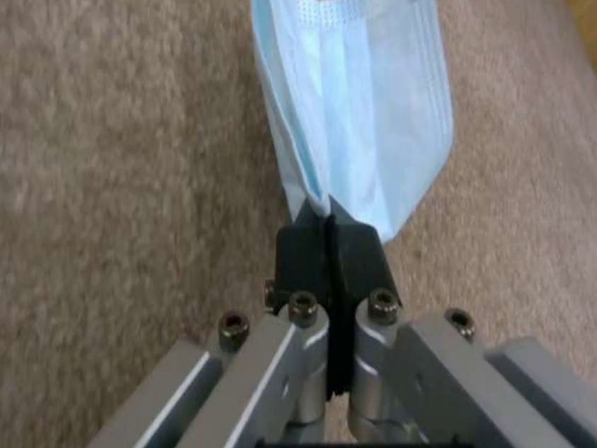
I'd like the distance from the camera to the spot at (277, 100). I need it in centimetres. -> Roughly 13.8 cm
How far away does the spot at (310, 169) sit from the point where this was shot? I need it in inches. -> Roughly 5.3 in
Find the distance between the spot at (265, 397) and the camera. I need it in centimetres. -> Roughly 6.8 cm
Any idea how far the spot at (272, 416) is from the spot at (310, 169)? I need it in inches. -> Roughly 3.1 in
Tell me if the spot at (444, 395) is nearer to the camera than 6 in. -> Yes
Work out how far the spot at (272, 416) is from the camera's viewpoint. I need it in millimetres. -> Roughly 72 mm
